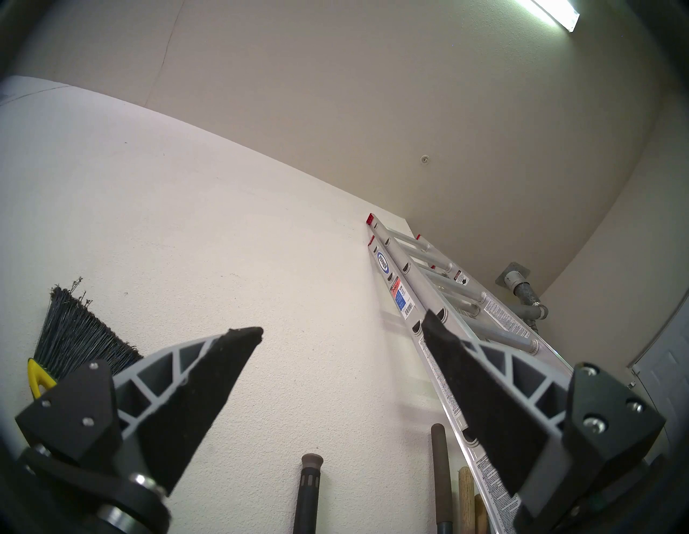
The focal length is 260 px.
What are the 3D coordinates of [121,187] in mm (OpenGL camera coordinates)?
(-789, 267, -832)

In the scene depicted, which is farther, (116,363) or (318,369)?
(318,369)

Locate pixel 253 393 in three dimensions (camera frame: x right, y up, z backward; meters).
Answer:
(-0.185, -0.277, -0.527)

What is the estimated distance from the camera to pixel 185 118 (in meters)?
1.687

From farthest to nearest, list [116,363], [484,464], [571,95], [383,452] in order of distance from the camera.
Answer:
1. [571,95]
2. [383,452]
3. [116,363]
4. [484,464]

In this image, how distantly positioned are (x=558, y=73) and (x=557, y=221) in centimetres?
119.4

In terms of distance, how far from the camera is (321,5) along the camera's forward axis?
1.359 metres

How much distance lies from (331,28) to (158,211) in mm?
1525

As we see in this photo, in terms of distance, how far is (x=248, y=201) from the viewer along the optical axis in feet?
3.929

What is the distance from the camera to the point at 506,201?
1966 millimetres

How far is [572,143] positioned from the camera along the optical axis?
1724 mm

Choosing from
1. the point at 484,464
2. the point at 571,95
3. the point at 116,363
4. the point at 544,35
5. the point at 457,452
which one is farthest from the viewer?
the point at 571,95

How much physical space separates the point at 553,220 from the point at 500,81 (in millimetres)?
1236

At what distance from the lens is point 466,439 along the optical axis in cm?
37.7

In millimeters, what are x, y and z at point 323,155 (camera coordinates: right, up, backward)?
(-125, 757, -1830)

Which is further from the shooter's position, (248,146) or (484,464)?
(248,146)

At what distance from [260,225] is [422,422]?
910mm

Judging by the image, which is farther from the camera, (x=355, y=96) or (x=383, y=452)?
(x=355, y=96)

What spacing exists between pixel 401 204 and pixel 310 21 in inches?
54.11

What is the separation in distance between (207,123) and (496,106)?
6.654 ft

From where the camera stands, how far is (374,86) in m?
1.614

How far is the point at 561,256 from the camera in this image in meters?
2.180

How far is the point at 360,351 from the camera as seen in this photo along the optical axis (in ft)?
2.541
